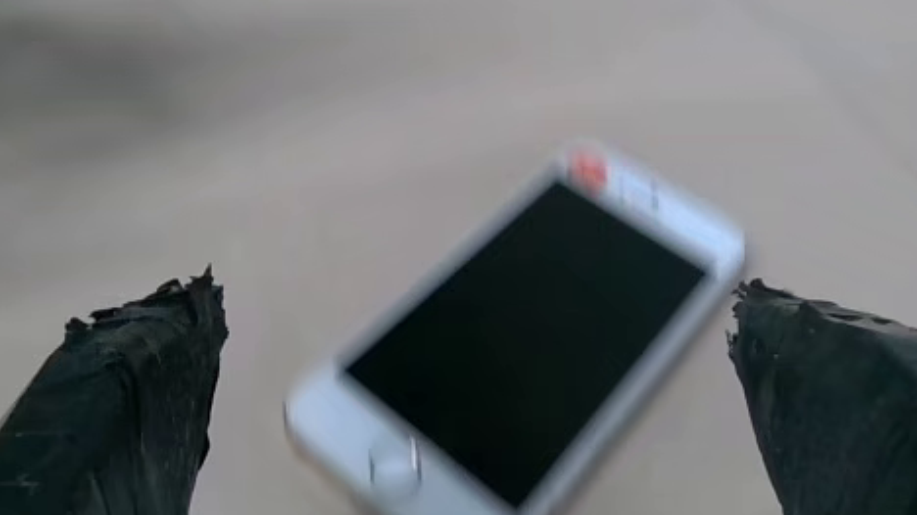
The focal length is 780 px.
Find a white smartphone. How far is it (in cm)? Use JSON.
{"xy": [414, 418], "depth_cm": 15.7}
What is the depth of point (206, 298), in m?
0.102
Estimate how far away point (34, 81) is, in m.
0.212
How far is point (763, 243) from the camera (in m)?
0.190
